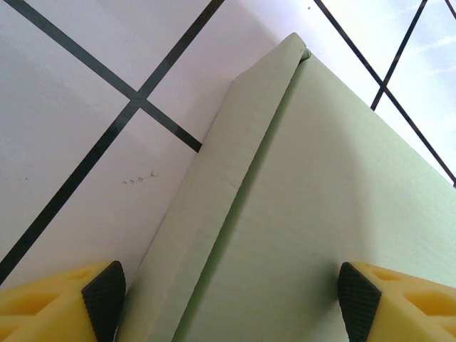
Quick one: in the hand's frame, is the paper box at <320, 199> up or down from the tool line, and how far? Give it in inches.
0.9 in up.
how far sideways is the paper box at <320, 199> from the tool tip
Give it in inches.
1.2 in right.
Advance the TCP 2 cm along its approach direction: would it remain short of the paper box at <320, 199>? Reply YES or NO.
NO
